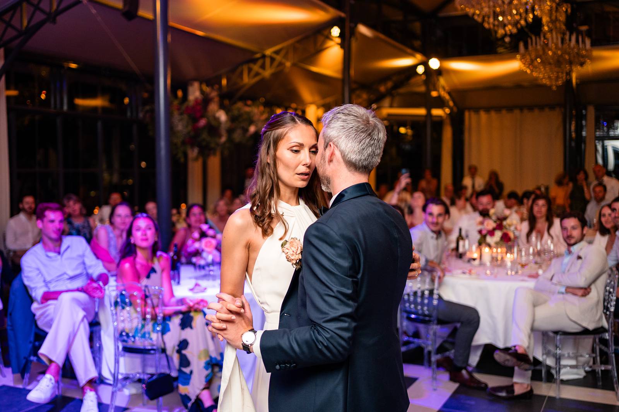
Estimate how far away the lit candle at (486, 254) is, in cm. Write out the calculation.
Opposite edges: (487, 246), (485, 265)
Actual size ≈ 17.8 cm
Apparent size = sqrt((487 - 485)^2 + (265 - 246)^2) = 19 px
Focal length ≈ 580 px
Distance = focal length * actual size / apparent size = 580 * 17.8 / 19 = 543.4 cm
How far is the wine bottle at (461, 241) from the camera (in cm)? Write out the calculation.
Opposite edges: (460, 227), (460, 258)
Actual size ≈ 32.7 cm
Apparent size = 258 - 227 = 31 px
Distance = focal length * actual size / apparent size = 580 * 32.7 / 31 = 611.8 cm
